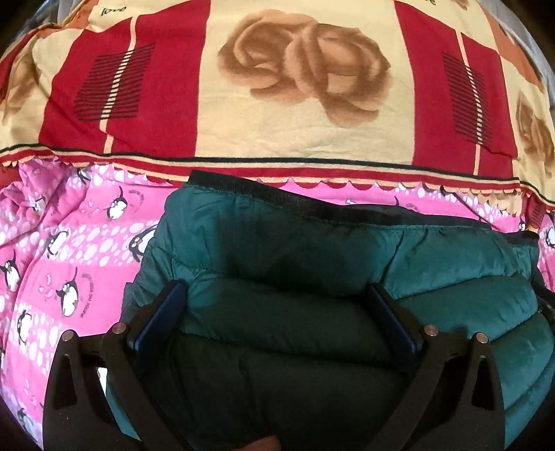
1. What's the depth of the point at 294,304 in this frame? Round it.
Approximately 4 inches
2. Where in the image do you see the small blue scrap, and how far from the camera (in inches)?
Can't see any small blue scrap
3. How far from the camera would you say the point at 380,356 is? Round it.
Approximately 3 inches
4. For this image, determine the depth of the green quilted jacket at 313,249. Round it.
Approximately 5 inches
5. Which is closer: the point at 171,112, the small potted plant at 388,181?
Not found
